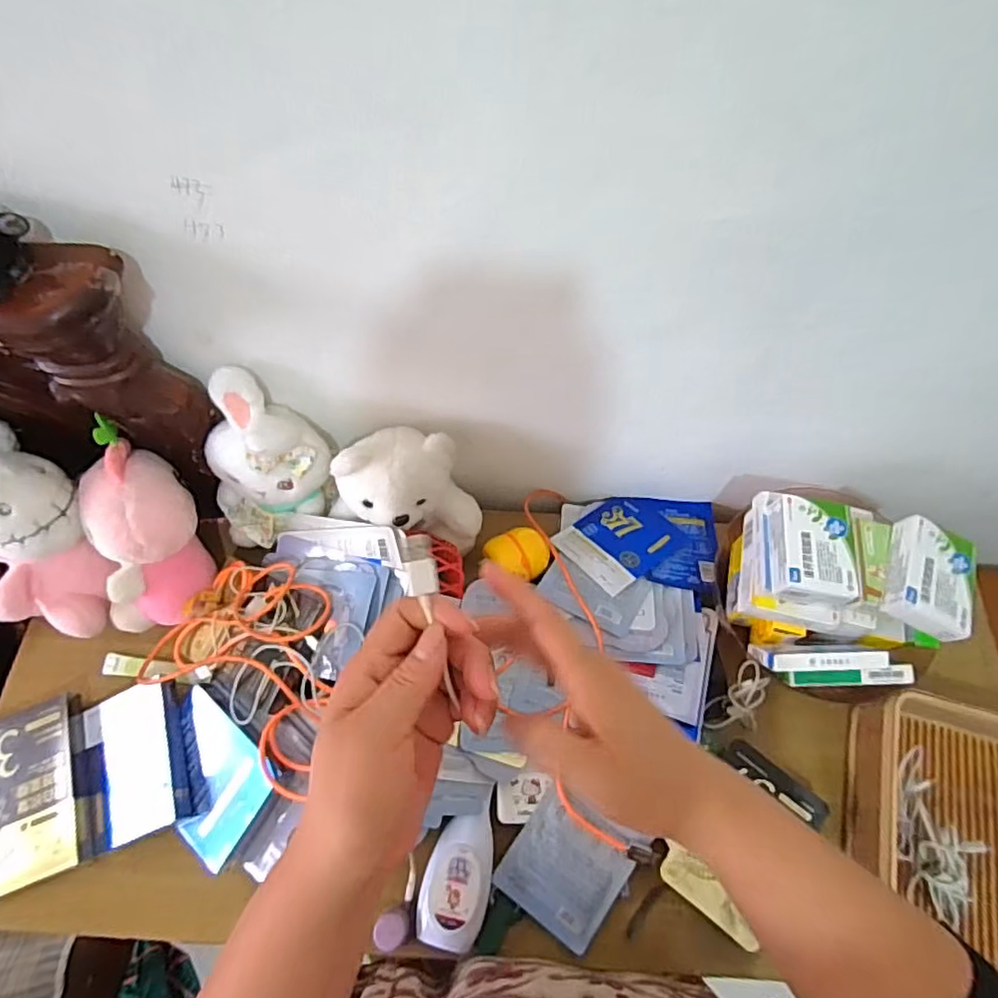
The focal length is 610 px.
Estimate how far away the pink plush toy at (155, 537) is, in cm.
68.2
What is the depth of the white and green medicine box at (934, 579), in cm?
60.3
